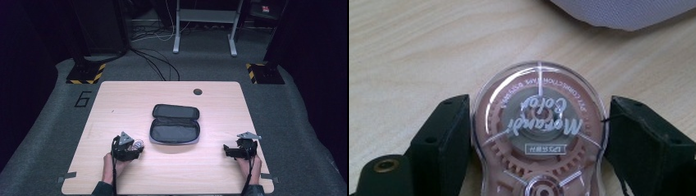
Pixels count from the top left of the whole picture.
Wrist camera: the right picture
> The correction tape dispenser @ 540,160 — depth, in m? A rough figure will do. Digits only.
0.08
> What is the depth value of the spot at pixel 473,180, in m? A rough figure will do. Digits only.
0.09
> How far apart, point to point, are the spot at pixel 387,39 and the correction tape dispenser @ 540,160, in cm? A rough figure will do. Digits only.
10
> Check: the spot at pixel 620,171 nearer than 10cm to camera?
Yes
